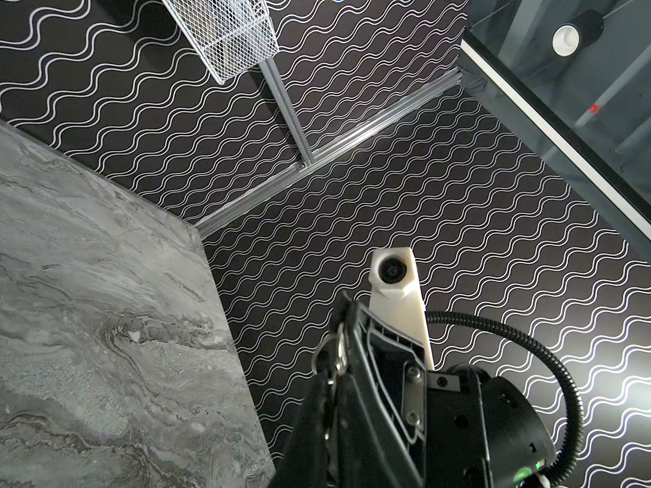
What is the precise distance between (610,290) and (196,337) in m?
0.898

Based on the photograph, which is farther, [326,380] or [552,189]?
[552,189]

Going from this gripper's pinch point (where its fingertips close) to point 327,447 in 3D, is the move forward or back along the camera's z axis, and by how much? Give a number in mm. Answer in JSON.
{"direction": "back", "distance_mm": 29}

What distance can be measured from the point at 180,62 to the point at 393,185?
1.834 feet

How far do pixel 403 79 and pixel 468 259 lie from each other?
1.655ft

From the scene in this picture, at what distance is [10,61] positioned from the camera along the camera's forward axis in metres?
0.384

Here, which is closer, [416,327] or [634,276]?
[416,327]

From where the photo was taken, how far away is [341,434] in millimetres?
67

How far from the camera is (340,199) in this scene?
0.803 meters

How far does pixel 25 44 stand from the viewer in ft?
1.236

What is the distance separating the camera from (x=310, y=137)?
769 millimetres

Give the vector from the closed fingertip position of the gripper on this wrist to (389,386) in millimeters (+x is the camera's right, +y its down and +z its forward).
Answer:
(31, 22, 47)

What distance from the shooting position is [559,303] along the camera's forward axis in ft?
1.980

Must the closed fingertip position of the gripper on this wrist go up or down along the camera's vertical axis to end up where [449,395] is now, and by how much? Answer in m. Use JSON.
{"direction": "down", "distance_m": 0.034}

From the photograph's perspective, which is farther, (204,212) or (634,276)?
(204,212)

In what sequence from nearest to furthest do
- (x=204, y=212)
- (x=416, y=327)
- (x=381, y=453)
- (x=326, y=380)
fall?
(x=381, y=453) < (x=326, y=380) < (x=416, y=327) < (x=204, y=212)

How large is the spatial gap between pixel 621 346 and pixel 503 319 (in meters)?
0.218

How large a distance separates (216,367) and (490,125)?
0.910 meters

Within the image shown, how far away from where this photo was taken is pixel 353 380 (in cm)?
8.4

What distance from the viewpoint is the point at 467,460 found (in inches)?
5.23

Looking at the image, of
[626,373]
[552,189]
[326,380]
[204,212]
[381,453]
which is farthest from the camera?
[204,212]

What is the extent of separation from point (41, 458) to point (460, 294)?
27.91 inches

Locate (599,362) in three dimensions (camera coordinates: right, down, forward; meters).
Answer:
(0.568, 0.228, 0.562)

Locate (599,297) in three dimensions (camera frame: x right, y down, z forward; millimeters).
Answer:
(601, 109, 588)

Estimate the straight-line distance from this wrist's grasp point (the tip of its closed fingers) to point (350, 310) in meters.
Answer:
0.028

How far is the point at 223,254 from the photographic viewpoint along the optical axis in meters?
0.859

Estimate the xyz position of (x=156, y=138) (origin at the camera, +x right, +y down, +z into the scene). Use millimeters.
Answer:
(-358, -210, 581)
